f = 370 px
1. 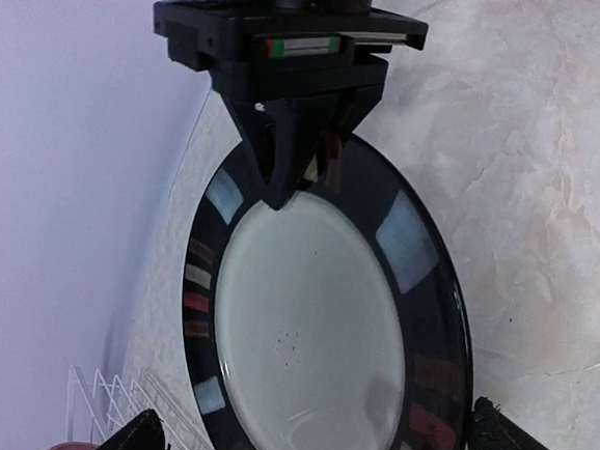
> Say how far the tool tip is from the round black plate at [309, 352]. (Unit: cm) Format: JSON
{"estimate_cm": 8.8}
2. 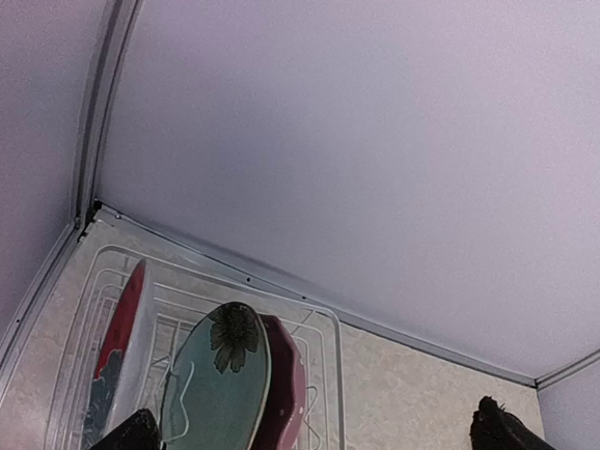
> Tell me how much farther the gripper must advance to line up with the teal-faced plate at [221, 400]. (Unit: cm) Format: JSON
{"estimate_cm": 16.5}
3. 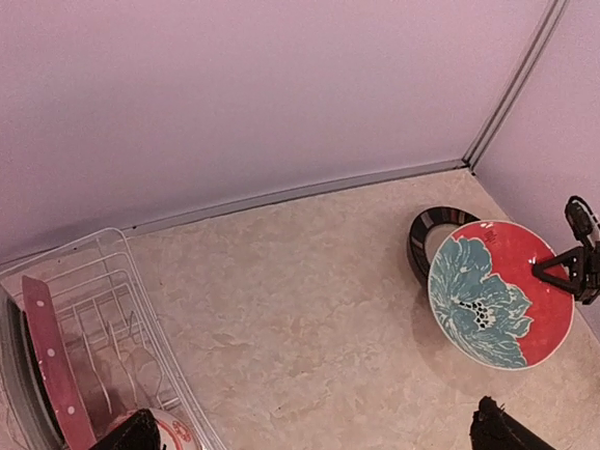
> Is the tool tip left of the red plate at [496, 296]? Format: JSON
{"estimate": true}
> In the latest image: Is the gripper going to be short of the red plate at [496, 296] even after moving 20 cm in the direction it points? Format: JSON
{"estimate": true}
